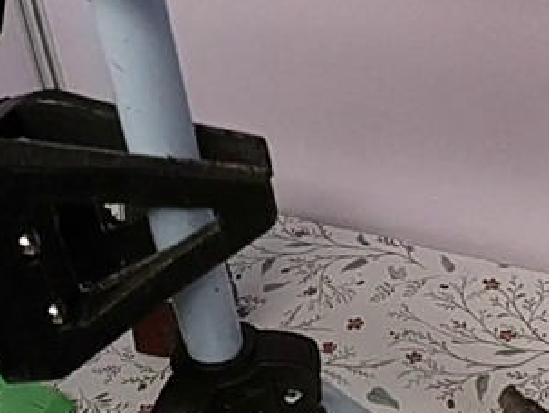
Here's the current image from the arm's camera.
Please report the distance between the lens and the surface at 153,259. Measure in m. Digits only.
0.161
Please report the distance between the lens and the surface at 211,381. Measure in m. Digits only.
0.192
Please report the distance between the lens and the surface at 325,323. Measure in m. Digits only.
0.598
